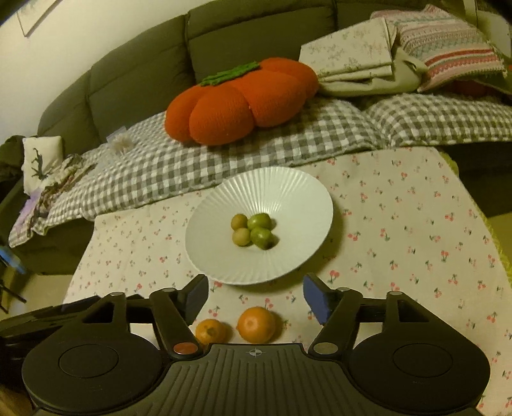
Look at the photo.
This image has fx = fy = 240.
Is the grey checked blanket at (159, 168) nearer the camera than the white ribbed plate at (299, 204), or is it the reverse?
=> The white ribbed plate
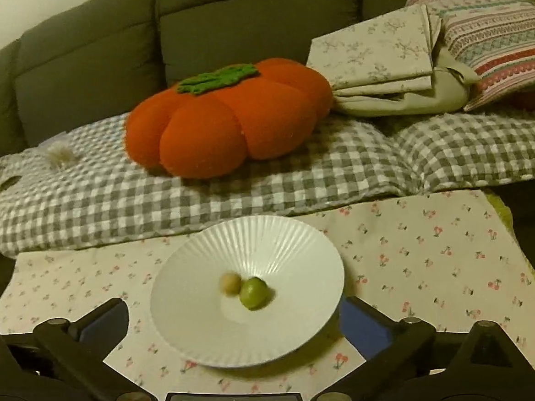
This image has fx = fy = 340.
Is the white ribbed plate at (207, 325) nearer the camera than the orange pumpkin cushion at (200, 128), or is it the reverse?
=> The white ribbed plate
